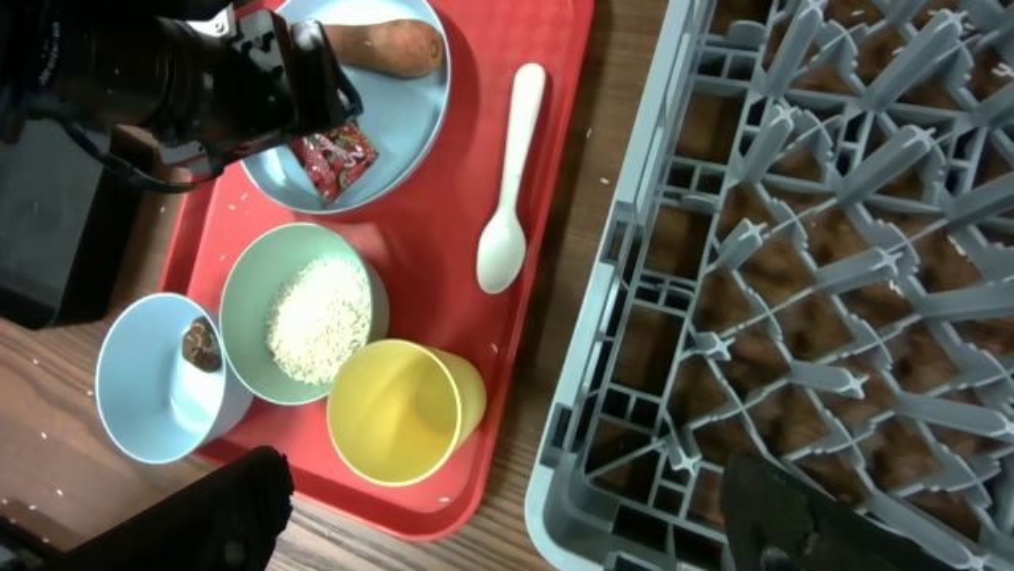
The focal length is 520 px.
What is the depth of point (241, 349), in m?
0.358
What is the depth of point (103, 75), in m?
0.207
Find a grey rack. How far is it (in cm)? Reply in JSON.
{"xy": [599, 525], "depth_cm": 26.1}
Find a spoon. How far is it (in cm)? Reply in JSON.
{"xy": [501, 240], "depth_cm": 33.9}
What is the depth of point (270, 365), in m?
0.370
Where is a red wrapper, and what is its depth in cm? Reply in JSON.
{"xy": [336, 153], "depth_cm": 37.4}
